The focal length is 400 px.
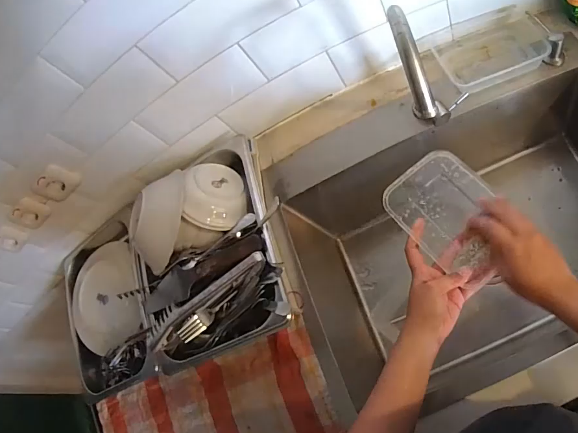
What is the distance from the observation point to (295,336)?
0.561 m

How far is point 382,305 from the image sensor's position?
0.716 metres

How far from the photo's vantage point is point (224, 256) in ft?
1.840

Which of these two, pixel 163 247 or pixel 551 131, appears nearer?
pixel 163 247

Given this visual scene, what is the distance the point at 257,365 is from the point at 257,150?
356 mm

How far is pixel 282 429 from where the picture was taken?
1.748 feet

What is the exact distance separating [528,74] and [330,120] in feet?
1.087

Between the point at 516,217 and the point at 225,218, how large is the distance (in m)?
0.415

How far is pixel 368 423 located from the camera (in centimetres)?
38.5

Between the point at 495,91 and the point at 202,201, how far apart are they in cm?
47.0

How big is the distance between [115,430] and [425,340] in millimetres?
665

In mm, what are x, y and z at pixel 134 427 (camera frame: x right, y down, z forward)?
(-330, 387, 664)

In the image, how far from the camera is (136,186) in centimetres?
70.7

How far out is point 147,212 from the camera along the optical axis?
1.893 feet

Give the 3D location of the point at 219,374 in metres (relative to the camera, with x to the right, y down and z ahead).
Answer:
(-0.123, 0.246, 0.607)

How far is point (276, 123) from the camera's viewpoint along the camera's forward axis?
2.246 ft

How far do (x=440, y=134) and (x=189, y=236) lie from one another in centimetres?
42.2

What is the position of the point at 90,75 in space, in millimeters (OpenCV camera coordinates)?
(-286, -193, 480)

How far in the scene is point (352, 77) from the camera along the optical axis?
2.048 ft
